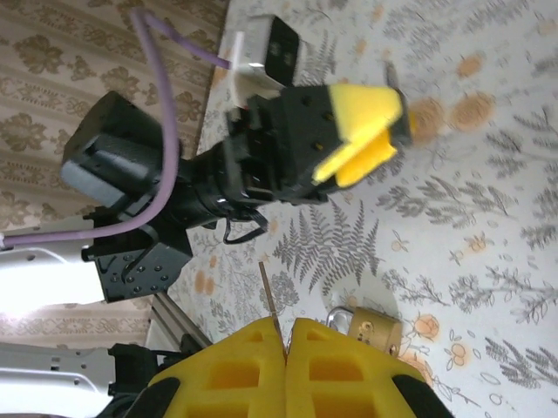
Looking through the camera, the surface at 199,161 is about 26cm away.
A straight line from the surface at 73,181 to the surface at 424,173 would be 26cm long.
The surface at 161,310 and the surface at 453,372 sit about 61cm from each other.
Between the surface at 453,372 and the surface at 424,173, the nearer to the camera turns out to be the surface at 453,372.
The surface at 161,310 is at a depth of 70cm.
